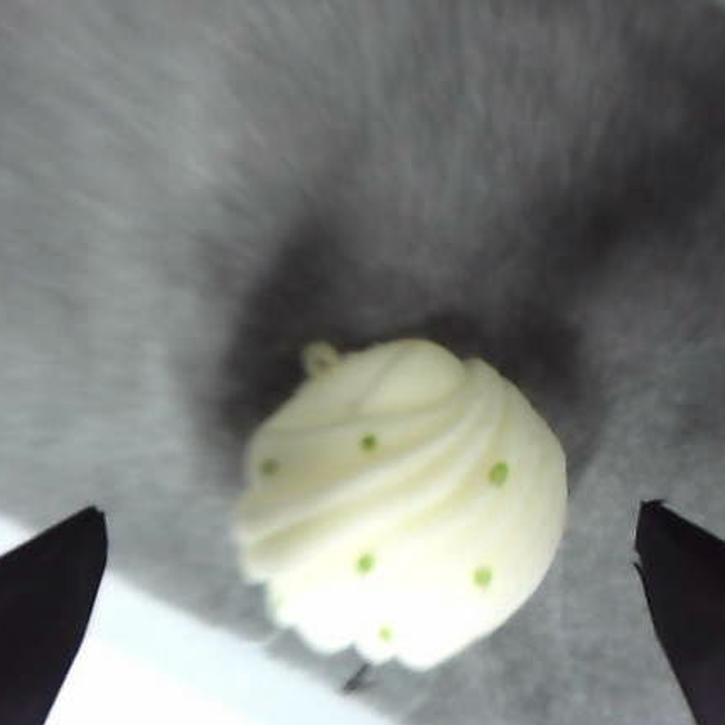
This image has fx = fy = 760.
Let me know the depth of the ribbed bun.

Roughly 12.0 cm.

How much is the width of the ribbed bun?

Roughly 5.6 cm.

